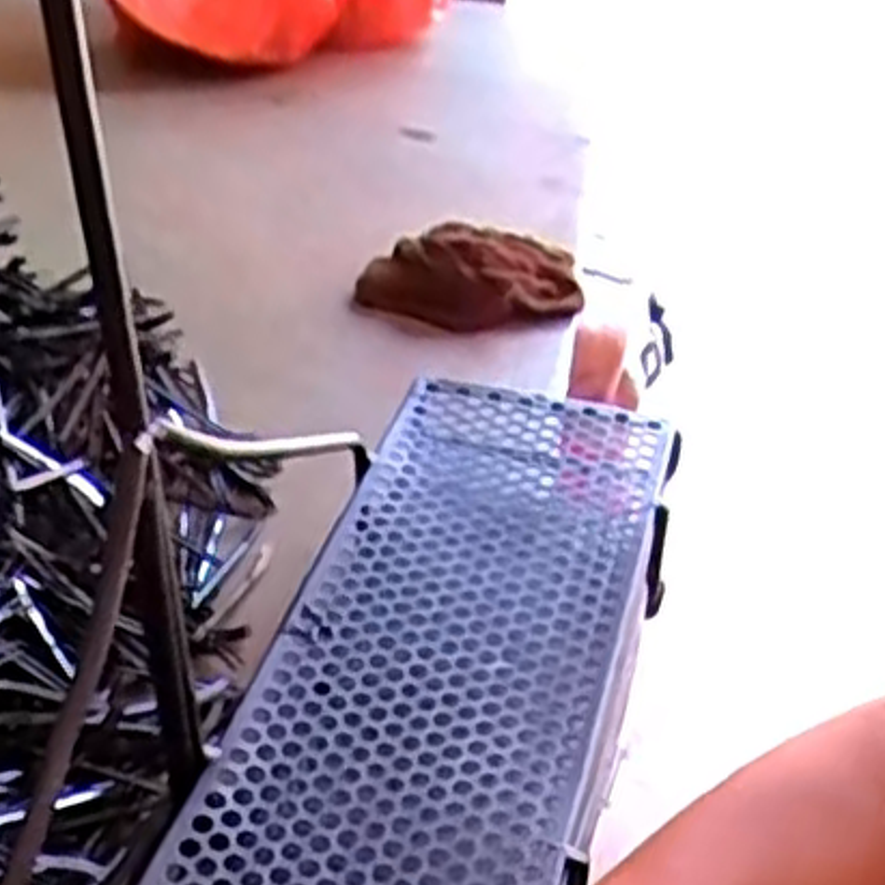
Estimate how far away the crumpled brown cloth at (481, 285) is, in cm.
91.4
